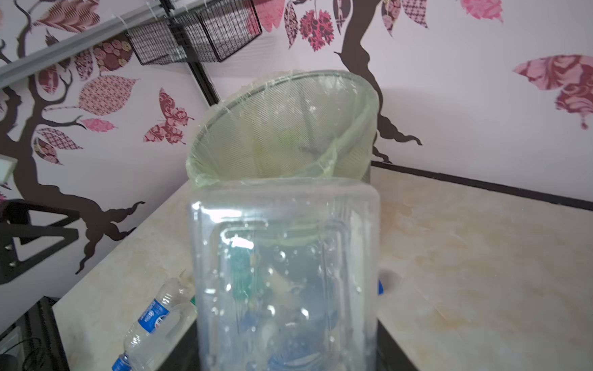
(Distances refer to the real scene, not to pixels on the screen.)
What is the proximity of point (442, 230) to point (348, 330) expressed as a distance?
0.461 metres

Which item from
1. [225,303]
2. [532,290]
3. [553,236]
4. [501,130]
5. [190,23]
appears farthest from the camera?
[190,23]

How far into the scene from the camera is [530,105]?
403mm

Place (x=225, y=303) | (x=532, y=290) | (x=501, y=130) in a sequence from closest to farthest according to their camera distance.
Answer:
1. (x=225, y=303)
2. (x=532, y=290)
3. (x=501, y=130)

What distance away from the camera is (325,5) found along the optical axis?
1.504ft

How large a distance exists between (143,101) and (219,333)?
0.819 meters

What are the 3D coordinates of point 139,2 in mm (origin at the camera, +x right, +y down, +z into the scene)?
(-448, -491, 610)

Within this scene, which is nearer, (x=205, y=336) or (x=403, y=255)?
(x=205, y=336)

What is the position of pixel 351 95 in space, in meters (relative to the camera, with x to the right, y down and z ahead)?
(0.081, -0.126, 0.339)

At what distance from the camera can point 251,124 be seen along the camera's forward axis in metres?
0.427

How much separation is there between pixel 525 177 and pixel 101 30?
40.11 inches

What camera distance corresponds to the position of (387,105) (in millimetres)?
534

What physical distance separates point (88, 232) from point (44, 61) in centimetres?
43.1

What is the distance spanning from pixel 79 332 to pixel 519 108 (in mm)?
981

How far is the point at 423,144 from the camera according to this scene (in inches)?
21.39

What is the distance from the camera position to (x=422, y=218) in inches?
18.49

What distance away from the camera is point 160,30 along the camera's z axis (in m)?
0.656

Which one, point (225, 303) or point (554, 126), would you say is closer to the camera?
point (225, 303)

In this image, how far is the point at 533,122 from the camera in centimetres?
41.6

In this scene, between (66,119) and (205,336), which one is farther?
(66,119)

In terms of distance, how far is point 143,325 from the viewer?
0.411m

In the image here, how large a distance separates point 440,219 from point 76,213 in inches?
26.12

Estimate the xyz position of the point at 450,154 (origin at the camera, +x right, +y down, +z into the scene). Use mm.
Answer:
(342, -65, 522)
